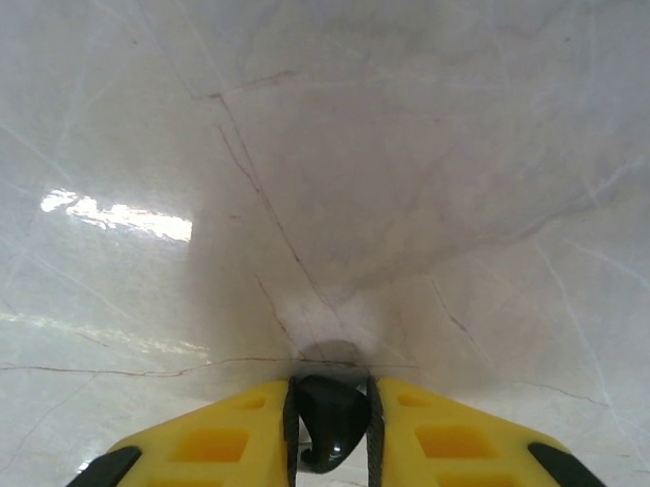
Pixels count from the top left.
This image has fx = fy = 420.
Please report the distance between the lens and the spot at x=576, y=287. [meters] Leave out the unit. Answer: 0.078
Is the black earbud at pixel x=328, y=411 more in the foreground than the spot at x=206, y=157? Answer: No.
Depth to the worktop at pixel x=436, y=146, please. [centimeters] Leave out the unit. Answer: 6.3
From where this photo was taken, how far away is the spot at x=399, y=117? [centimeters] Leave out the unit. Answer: 6.1
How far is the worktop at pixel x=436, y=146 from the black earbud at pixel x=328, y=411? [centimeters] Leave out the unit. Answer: 5.5
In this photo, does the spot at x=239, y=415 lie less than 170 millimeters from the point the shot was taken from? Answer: Yes.
